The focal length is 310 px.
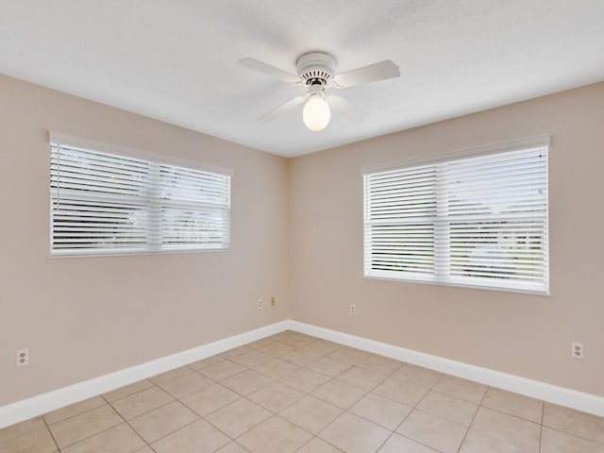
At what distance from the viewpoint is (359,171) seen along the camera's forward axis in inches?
148

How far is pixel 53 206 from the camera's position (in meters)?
2.44

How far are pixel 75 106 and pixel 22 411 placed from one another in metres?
2.34

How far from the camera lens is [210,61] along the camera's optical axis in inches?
80.3

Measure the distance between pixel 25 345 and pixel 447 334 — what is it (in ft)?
11.6

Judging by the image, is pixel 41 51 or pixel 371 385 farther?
pixel 371 385

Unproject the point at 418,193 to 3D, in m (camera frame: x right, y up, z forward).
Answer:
(1.23, 0.34, 3.29)

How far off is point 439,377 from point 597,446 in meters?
1.14

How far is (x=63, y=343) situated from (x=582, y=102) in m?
4.47

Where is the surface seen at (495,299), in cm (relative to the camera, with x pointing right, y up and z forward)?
(172, -65, 275)

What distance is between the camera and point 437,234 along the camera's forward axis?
314 cm

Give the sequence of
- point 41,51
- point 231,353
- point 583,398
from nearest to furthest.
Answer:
point 41,51, point 583,398, point 231,353

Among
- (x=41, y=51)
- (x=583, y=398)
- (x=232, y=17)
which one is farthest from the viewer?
(x=583, y=398)

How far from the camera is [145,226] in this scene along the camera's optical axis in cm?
299

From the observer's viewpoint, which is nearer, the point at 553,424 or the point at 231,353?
the point at 553,424

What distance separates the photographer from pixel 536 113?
8.48 ft

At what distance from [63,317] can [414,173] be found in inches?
136

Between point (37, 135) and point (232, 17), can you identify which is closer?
point (232, 17)

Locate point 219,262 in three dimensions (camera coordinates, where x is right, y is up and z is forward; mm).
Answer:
(-959, -422, 3611)

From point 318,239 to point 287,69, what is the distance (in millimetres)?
2407

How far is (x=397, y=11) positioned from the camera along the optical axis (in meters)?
1.59

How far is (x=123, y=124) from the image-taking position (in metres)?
2.82

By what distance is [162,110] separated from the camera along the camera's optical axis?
9.33 feet
